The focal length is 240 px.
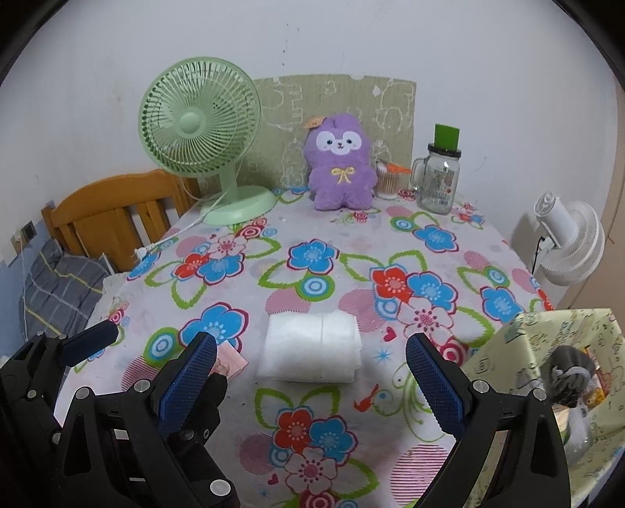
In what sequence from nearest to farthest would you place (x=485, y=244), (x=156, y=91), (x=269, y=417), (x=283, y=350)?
(x=269, y=417) < (x=283, y=350) < (x=156, y=91) < (x=485, y=244)

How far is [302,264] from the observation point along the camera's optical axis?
0.34 meters

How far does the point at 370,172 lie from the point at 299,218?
0.556ft

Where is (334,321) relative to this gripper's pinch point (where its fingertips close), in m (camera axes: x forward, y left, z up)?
(0.094, -0.021, -0.014)

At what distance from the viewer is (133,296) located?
0.29 meters

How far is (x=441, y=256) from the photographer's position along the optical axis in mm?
335

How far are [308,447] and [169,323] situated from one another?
0.21 m

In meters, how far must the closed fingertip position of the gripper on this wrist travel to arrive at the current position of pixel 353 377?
0.09

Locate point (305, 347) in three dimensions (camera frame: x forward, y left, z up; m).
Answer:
(0.206, 0.005, -0.071)

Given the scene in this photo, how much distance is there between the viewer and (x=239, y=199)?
482 mm

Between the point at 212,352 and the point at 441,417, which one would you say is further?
the point at 212,352

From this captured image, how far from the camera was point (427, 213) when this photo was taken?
1.482 feet

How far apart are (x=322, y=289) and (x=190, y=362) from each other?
0.22 meters

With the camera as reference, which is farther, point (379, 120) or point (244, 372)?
point (379, 120)

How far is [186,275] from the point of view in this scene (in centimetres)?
33.0

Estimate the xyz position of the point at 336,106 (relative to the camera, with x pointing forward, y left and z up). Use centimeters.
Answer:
(45.2, -5.9, 36.2)

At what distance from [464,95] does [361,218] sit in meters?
0.43

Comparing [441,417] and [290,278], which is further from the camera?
[290,278]

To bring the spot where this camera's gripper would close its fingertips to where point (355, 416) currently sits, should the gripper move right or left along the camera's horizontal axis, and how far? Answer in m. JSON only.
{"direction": "right", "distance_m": 0.037}

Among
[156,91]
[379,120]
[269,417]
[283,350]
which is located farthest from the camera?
[379,120]

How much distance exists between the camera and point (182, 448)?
0.06 m

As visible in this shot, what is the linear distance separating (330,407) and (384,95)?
583 mm

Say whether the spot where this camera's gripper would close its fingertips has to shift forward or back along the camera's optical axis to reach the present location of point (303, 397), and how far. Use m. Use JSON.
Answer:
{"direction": "forward", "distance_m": 0.062}

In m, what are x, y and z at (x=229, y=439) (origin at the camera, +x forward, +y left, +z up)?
(0.158, 0.069, -0.145)

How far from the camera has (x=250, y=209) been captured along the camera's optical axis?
1.489ft

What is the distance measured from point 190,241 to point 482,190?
74.3cm

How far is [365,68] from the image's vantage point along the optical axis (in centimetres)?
38.7
